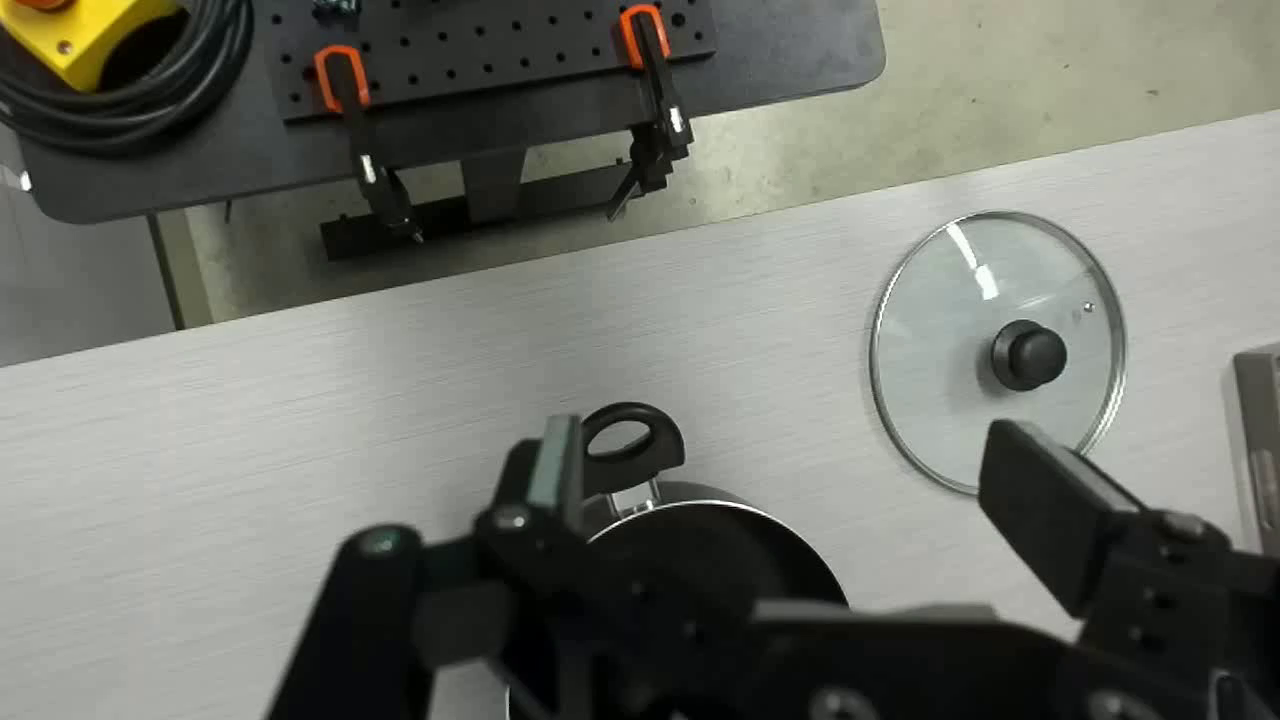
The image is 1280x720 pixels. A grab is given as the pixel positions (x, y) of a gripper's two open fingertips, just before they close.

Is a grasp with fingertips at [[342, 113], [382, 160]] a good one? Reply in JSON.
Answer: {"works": false, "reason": "too_narrow"}

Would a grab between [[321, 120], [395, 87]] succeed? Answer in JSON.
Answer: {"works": true}

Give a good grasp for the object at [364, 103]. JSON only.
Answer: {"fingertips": [[336, 145], [389, 127]]}

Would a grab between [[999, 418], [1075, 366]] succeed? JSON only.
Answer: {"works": false, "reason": "slips"}

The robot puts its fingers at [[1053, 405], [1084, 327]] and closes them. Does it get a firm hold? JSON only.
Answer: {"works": false, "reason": "misses"}

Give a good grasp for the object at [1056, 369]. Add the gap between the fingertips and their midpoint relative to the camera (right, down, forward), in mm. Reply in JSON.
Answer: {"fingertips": [[1013, 401], [1016, 309]], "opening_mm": 79, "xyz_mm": [324, -5, 632]}

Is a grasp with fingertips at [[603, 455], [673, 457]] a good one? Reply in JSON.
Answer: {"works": false, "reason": "too_narrow"}

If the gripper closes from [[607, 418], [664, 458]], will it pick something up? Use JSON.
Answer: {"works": false, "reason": "too_narrow"}

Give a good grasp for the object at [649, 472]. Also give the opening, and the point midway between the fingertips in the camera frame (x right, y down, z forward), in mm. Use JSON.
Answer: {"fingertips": [[578, 477], [694, 449]], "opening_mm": 86, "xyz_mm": [-2, 73, 526]}

